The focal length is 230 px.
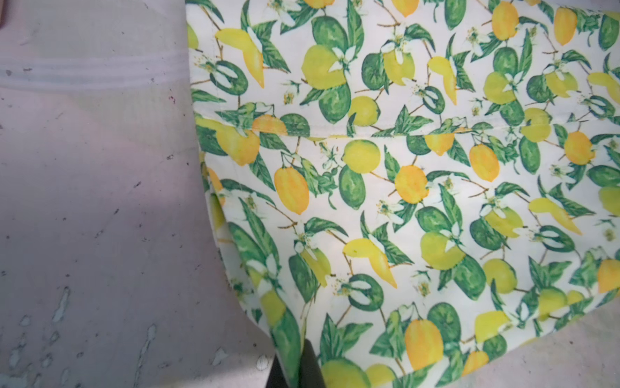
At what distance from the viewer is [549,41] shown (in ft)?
0.60

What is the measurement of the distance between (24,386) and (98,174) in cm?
10.1

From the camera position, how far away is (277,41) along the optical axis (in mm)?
137

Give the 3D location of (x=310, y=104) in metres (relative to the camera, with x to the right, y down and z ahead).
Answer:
(-0.001, -0.048, 0.142)

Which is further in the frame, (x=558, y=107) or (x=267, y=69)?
(x=558, y=107)

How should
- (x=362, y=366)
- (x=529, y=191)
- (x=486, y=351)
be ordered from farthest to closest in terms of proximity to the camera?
(x=529, y=191), (x=486, y=351), (x=362, y=366)

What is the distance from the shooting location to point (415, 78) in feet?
0.53

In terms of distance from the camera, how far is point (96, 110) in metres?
0.13

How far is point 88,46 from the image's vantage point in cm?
13.4

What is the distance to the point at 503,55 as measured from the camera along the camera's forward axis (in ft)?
0.58

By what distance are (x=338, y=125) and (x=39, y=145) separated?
0.542 feet

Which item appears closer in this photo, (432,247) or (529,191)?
(432,247)

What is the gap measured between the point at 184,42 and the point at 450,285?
0.21 meters

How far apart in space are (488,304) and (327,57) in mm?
159

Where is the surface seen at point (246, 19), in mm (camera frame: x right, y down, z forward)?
(-36, -89, 134)

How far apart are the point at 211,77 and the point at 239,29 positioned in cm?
3.0

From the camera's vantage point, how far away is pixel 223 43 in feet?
0.43

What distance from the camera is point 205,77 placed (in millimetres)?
125

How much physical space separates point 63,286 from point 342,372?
143mm

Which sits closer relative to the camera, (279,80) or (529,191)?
(279,80)

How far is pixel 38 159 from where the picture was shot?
0.12 m

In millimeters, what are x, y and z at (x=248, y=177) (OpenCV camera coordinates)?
(-31, -7, 115)

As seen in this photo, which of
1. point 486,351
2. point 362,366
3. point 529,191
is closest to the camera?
point 362,366
